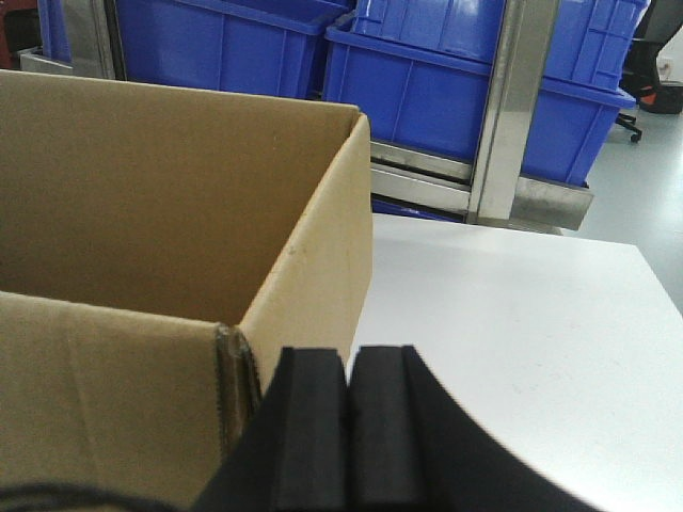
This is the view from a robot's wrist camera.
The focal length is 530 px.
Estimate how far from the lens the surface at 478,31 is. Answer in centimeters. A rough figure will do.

77

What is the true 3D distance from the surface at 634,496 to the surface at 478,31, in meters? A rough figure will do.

0.61

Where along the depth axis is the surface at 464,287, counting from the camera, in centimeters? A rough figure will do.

67

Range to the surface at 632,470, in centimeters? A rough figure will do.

44

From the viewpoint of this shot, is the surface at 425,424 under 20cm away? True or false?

true

